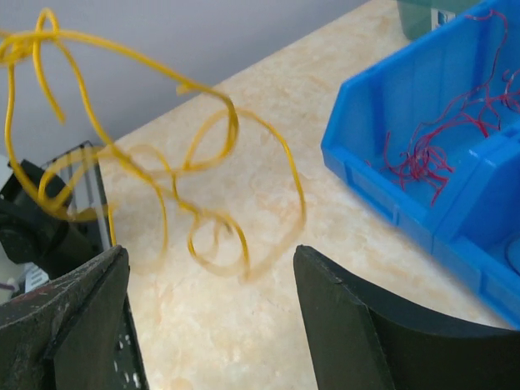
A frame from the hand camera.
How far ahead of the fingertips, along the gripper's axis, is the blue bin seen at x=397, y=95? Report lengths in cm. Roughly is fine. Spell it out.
twenty-four centimetres
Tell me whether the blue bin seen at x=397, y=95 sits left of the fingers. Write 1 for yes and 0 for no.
0
